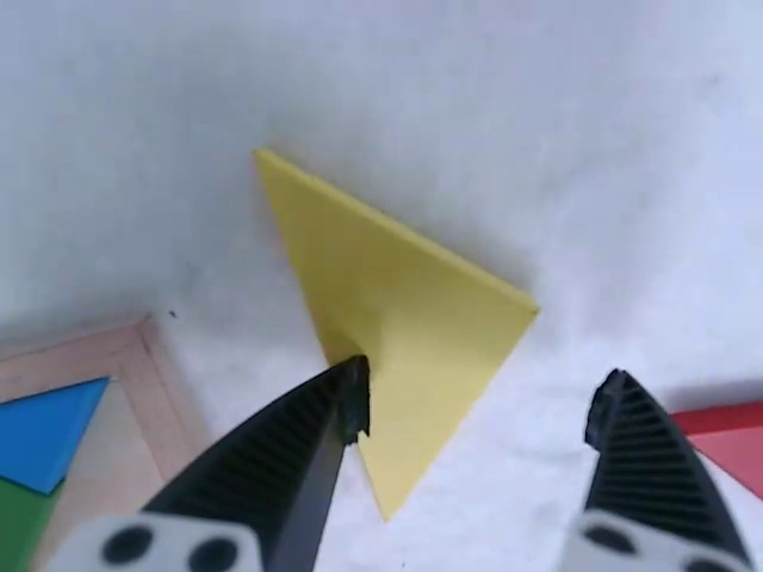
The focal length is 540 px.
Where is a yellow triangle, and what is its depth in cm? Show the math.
Position in the image: (394, 310)
Opposite edges: (318, 336), (491, 274)
Span in the image = √((491 − 318)² + (336 − 274)²) = 184 px
Actual span ≈ 4.1 cm
Distance = focal length × actual span ÷ span in the image = 540 × 4.1 ÷ 184 = 12.0 cm
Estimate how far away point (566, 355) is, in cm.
12.7
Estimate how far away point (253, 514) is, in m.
0.081
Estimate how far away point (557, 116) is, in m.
0.106
